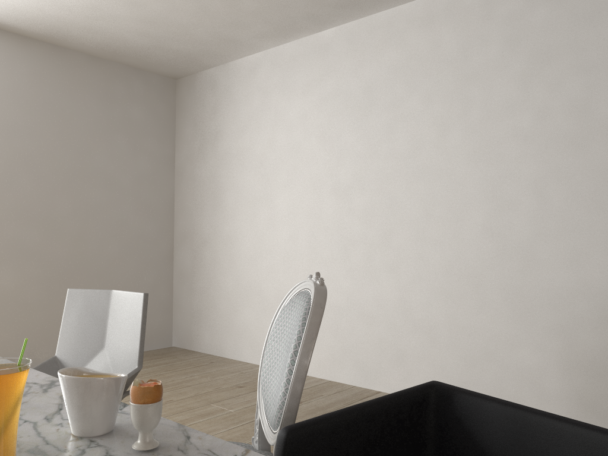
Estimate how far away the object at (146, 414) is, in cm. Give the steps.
Edges: (146, 381), (146, 450)
True span ~ 10.7 cm
Span in the image = 450 - 381 = 69 px
Focal length ~ 530 px
Depth = focal length * true span / span in the image = 530 * 10.7 / 69 = 82.2 cm
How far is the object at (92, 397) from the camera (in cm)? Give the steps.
Edges: (84, 367), (84, 436)
True span ~ 12.1 cm
Span in the image = 436 - 367 = 69 px
Depth = focal length * true span / span in the image = 530 * 12.1 / 69 = 92.9 cm
